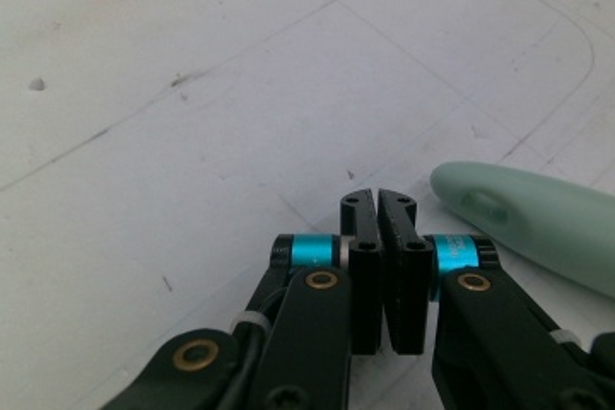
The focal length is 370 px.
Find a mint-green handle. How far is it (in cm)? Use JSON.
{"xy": [610, 243], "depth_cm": 9.5}
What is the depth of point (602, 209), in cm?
9.8
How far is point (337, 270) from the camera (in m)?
0.071
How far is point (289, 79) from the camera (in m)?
0.143
